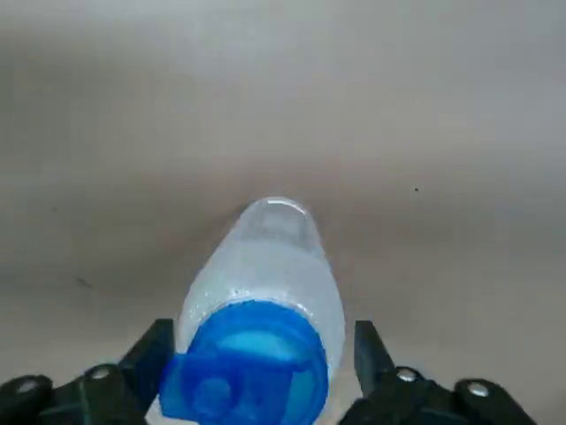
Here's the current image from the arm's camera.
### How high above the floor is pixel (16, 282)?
0.0 cm

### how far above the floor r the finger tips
22.2 cm

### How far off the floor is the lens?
36.2 cm

